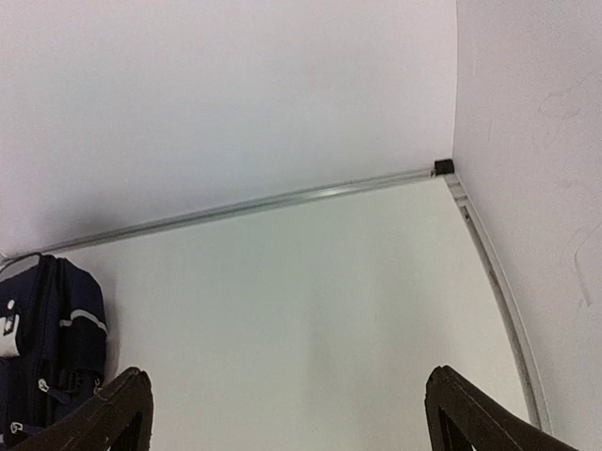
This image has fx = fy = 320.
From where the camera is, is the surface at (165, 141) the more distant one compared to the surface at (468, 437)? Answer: Yes
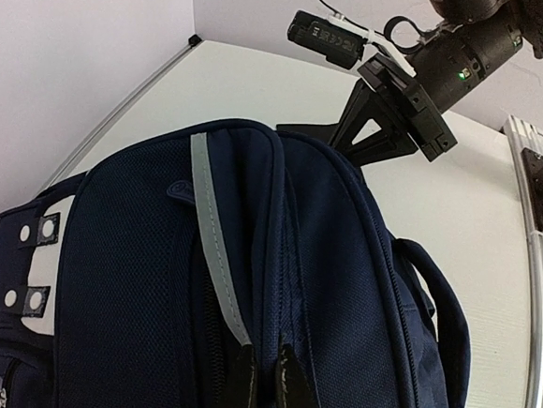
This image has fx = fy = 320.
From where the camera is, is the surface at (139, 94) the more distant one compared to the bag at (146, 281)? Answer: Yes
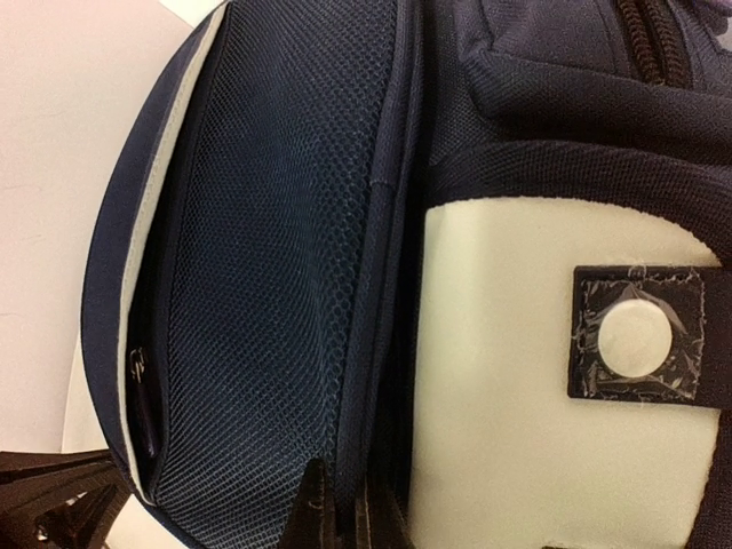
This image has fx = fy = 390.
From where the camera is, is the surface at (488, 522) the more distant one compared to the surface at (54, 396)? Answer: No
